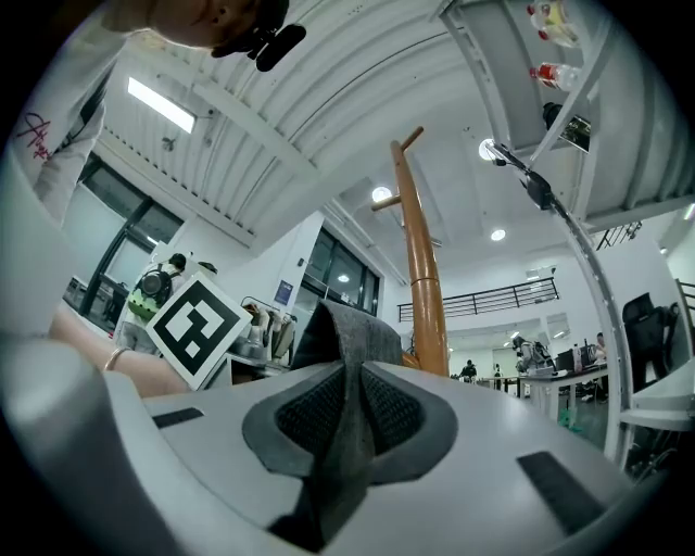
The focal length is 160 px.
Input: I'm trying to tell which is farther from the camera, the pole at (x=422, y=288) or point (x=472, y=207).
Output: Point (x=472, y=207)
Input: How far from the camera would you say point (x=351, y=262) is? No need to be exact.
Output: 18 ft
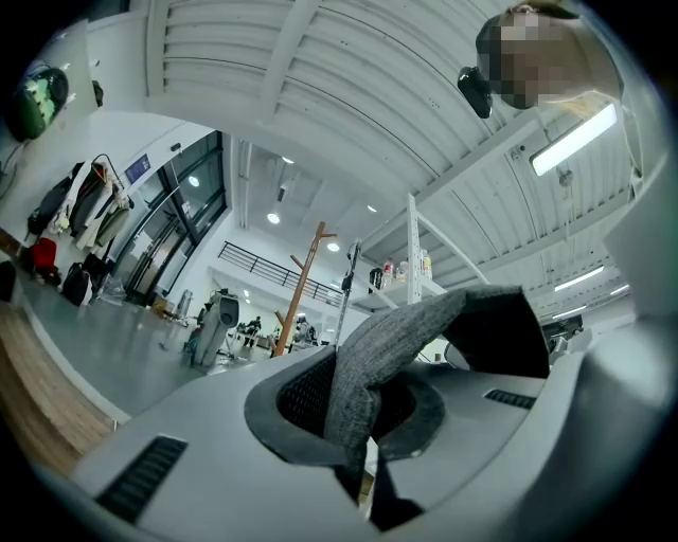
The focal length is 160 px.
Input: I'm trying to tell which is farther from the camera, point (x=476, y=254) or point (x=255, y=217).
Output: Point (x=255, y=217)
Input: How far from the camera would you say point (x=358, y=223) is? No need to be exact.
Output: 17 ft
